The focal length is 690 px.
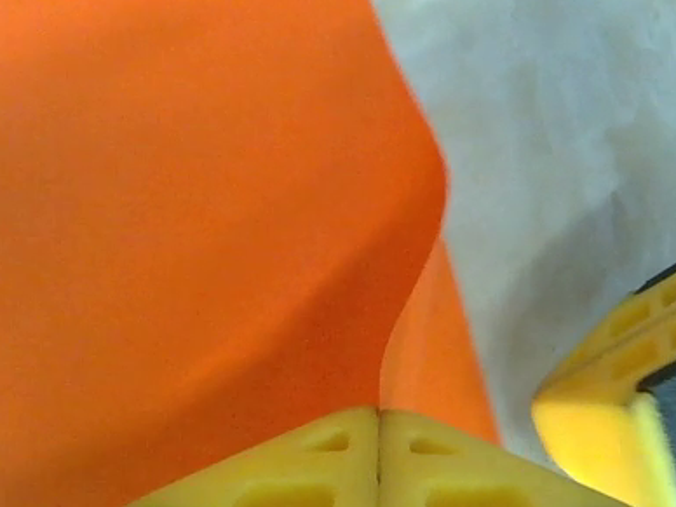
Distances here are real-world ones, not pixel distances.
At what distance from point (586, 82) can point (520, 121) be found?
3.2cm

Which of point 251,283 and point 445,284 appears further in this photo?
point 445,284

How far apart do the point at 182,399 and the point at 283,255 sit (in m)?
0.032

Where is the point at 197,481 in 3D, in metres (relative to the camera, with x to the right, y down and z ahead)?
(-0.015, 0.024, 0.074)

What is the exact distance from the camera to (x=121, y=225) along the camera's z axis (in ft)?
0.386

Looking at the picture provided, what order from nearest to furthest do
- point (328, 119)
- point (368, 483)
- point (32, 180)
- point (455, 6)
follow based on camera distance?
point (368, 483)
point (32, 180)
point (328, 119)
point (455, 6)

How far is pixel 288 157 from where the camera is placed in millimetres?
135

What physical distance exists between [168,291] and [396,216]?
0.052 meters

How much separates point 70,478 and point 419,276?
0.076 m

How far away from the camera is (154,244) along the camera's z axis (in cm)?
12.0

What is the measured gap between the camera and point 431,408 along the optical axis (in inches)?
5.81

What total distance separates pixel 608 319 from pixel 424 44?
7.6 centimetres

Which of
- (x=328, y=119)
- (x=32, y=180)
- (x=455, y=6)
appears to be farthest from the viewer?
(x=455, y=6)

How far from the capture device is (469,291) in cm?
15.7

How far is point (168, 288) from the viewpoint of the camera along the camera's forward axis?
121mm

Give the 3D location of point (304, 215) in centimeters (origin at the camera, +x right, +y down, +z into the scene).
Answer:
(-0.7, -0.8, 13.6)

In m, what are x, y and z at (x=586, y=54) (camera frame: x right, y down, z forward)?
(0.071, -0.056, 0.188)

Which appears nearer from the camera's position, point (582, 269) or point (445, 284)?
point (445, 284)

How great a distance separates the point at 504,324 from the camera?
6.36 inches

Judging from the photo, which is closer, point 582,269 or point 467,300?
point 467,300

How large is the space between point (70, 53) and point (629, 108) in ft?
0.509

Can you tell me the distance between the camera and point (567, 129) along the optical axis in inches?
7.11

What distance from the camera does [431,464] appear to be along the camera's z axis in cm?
7.6
